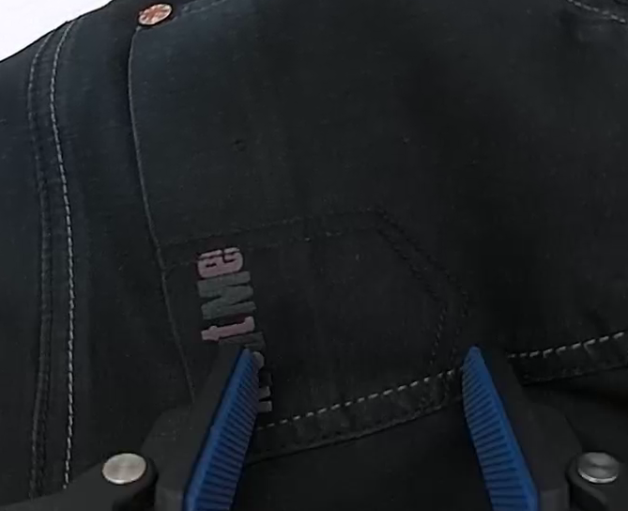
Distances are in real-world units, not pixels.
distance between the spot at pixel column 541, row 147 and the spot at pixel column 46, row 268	13.5 cm
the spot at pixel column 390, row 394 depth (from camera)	12.1 cm
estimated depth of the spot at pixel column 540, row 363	11.5 cm
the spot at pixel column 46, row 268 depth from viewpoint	15.4 cm
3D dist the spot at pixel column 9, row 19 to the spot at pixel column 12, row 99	10.5 cm
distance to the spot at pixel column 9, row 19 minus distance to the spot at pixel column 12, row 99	6.8 cm
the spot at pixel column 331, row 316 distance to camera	12.7 cm
